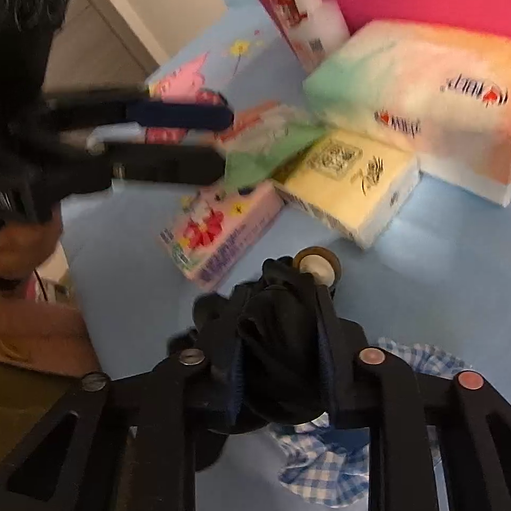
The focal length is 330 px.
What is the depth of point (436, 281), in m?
0.140
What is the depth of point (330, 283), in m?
0.142
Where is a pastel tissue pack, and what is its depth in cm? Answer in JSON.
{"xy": [448, 96], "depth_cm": 12.8}
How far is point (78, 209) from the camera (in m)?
0.360
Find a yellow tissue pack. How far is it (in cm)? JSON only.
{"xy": [352, 181], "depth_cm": 16.4}
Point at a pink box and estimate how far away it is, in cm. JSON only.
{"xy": [219, 224], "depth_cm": 18.7}
